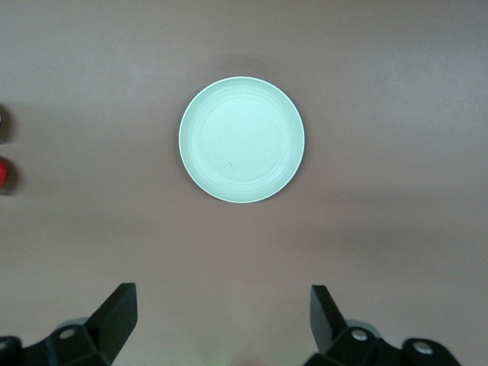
How far laterally do the gripper fingers have to travel to be aligned with the plate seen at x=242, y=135? No need to be exact. Spell it out.

Right by one centimetre.

How deep is the plate relative to the fingertips, in the gripper's pointing direction? No need to be exact. Spell it out.

Forty centimetres.

Tell me whether the hand should shift up or down, as the wrist camera sees it, to point at the plate.

Up.

